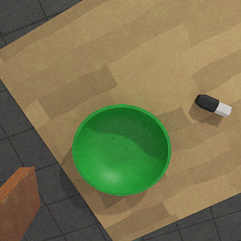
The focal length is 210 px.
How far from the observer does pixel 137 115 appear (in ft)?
0.672

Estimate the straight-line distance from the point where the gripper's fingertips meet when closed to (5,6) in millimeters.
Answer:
206

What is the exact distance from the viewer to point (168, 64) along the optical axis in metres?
0.202

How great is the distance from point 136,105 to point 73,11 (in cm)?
10.5

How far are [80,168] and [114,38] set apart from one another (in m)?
0.131

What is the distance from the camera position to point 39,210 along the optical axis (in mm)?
255

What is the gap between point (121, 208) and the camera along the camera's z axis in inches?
9.81

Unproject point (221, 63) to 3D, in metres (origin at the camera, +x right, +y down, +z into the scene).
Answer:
(0.100, -0.056, 0.199)

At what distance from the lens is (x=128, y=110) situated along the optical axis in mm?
199

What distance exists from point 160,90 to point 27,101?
136mm

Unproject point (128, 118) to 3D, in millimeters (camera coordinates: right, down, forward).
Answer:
(8, -2, 212)

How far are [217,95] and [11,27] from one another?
0.691 feet

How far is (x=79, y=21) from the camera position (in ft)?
0.641

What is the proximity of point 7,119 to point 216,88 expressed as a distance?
8.63 inches

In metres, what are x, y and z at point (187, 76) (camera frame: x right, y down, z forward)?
(0.068, -0.044, 0.204)

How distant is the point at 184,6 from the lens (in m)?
0.187

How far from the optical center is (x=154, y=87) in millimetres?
208

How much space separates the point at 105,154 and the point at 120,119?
0.143 ft

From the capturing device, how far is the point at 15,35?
0.203m
